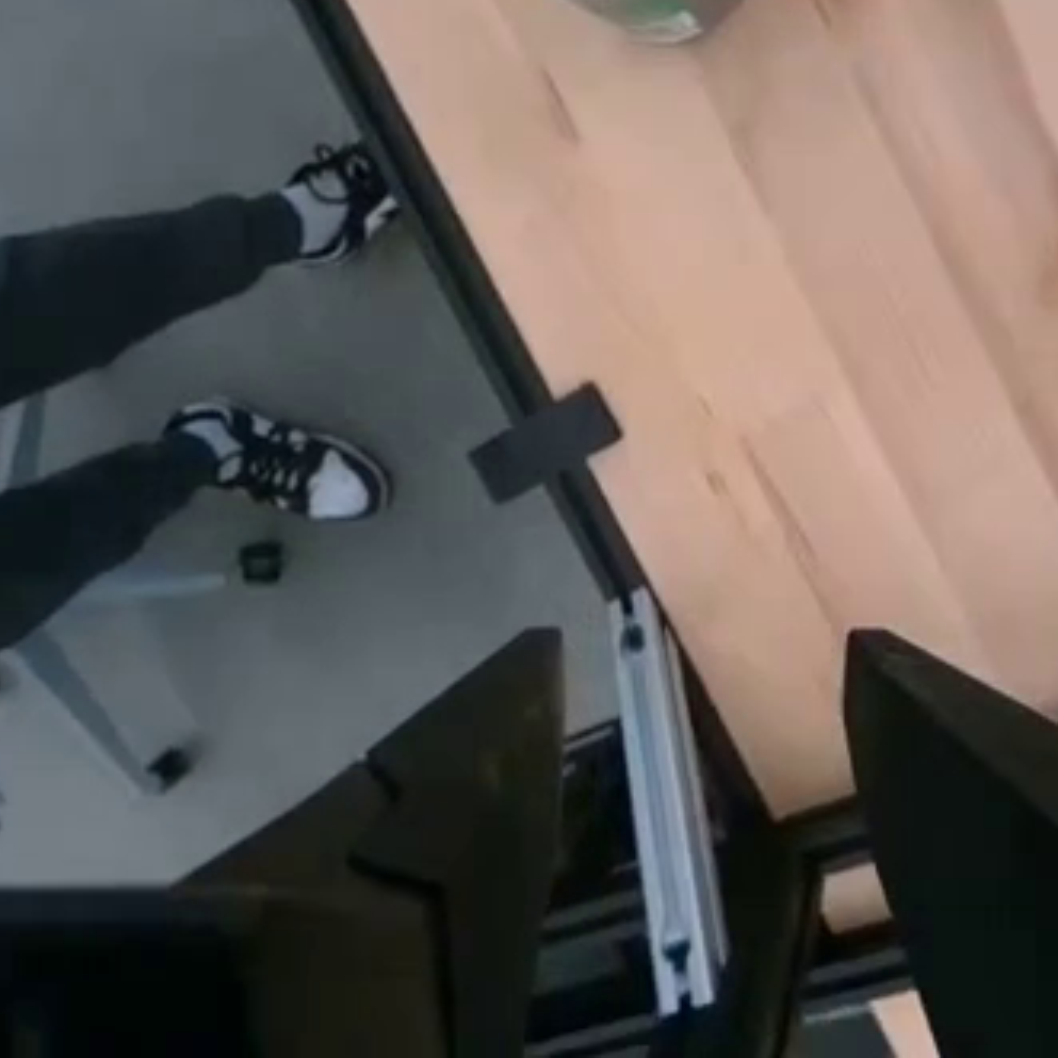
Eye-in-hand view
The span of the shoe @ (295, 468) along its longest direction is 31.5 cm.
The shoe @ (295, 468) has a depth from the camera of 134.9 cm.
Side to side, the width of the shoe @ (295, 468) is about 10.5 cm.
